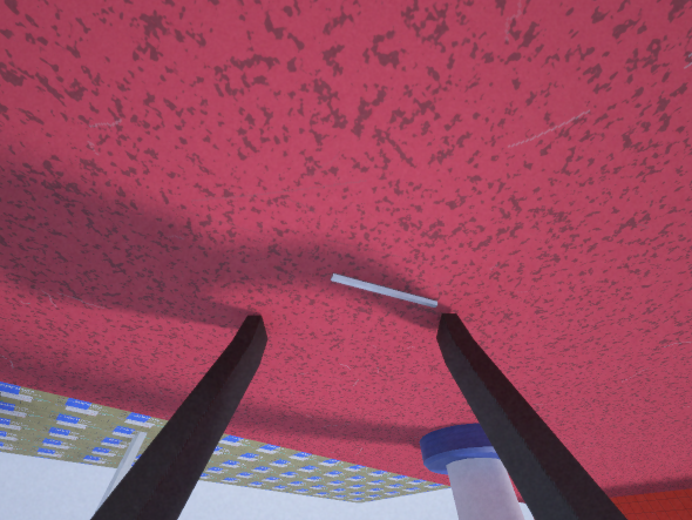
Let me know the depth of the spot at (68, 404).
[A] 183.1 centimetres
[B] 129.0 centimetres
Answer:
[A] 183.1 centimetres
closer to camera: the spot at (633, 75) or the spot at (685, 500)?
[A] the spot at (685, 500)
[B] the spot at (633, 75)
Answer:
[B] the spot at (633, 75)
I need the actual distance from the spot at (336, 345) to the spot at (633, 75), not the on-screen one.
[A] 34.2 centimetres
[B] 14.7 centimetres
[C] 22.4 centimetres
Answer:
[B] 14.7 centimetres
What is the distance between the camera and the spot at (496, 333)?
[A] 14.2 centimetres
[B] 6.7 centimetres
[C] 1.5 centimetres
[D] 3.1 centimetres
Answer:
[A] 14.2 centimetres
